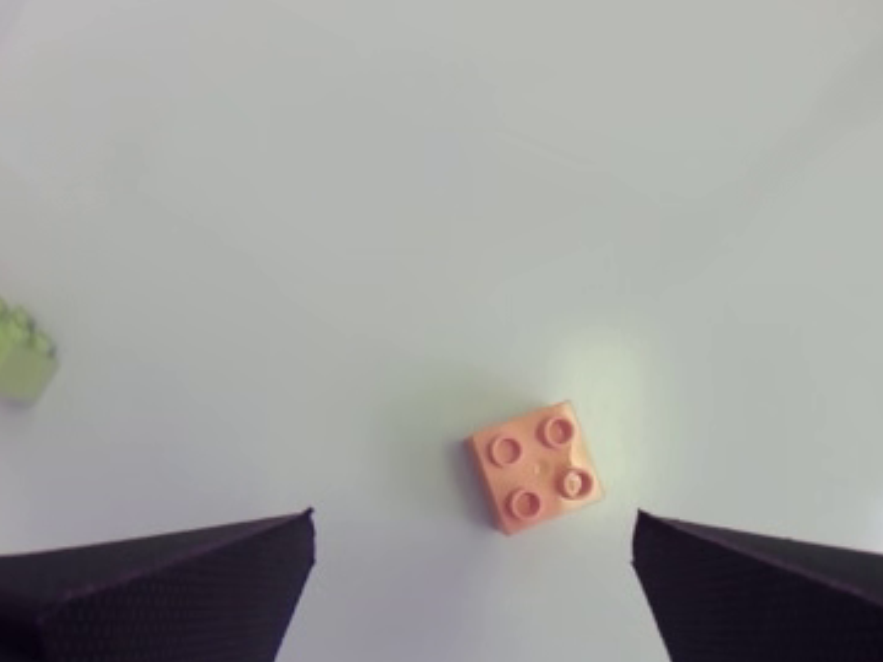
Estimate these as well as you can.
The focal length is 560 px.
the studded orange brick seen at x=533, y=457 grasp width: 3.2 centimetres
